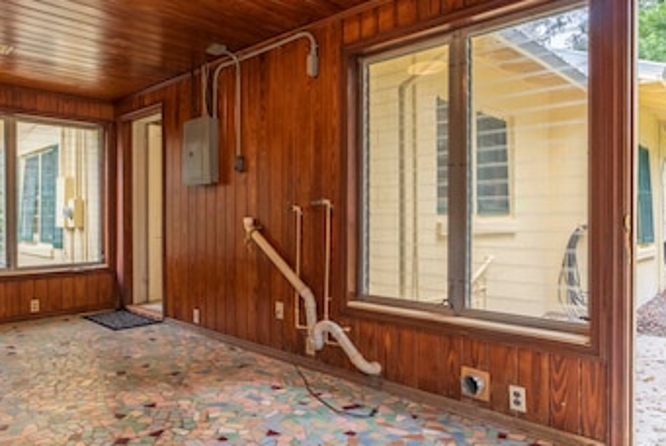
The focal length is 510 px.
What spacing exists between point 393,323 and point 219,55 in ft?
8.56

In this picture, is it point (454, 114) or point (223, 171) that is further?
point (223, 171)

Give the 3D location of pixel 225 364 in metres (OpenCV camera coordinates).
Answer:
(-0.80, 1.03, 3.63)

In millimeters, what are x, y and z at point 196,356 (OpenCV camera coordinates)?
(-1061, 1021, 3799)

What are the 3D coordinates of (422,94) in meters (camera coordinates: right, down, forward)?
(0.55, -0.81, 3.32)

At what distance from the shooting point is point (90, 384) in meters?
3.12

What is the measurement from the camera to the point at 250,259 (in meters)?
4.04

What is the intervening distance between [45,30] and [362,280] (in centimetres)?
286

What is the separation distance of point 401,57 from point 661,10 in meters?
11.3

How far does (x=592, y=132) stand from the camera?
2.43 m

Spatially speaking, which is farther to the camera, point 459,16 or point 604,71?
point 459,16

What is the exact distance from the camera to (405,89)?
338 centimetres

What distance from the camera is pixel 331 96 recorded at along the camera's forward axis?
346cm

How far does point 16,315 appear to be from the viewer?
4844 millimetres

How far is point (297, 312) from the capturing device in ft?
12.1

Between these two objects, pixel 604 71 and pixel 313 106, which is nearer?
pixel 604 71

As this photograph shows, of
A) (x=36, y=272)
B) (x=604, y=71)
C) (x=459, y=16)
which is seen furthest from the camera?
(x=36, y=272)

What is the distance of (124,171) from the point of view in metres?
5.54

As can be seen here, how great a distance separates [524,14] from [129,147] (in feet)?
14.1

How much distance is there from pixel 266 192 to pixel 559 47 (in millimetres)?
2135

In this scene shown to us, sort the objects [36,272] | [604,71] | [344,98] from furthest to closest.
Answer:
[36,272] → [344,98] → [604,71]

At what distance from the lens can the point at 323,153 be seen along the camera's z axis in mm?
3503

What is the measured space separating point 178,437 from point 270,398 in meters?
0.70
